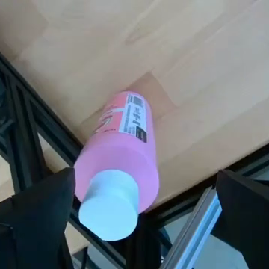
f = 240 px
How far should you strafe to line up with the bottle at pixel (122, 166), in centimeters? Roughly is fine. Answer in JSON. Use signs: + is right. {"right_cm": -1}
